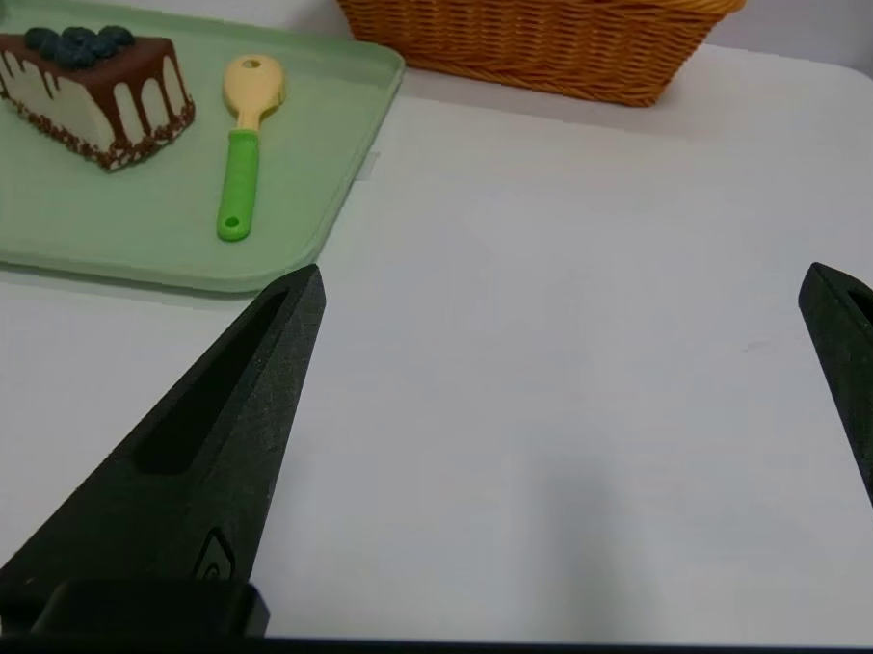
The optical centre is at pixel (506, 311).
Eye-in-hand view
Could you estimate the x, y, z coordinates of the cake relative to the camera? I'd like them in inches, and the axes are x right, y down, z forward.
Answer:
(-7.4, -4.1, 11.0)
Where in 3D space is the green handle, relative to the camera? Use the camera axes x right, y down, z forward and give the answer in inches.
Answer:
(-4.9, -2.0, 11.3)
